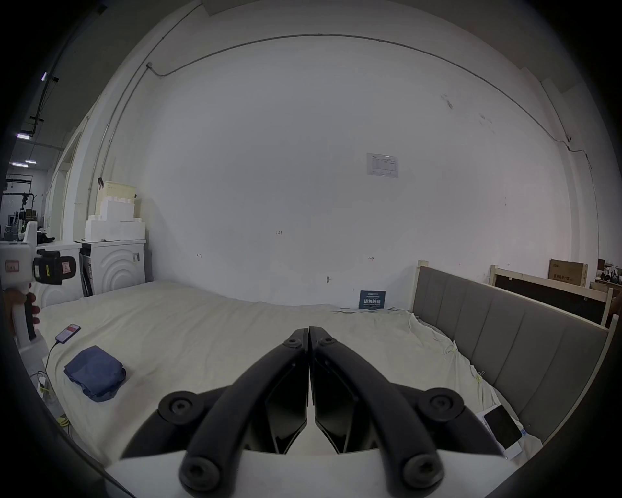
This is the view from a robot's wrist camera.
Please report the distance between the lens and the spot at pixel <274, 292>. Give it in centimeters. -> 121.7 cm
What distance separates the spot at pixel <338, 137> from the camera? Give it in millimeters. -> 1127 mm
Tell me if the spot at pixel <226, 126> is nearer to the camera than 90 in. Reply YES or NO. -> YES
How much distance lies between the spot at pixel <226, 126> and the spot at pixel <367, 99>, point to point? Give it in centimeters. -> 114.4 cm
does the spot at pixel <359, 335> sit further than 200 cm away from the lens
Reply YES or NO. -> NO
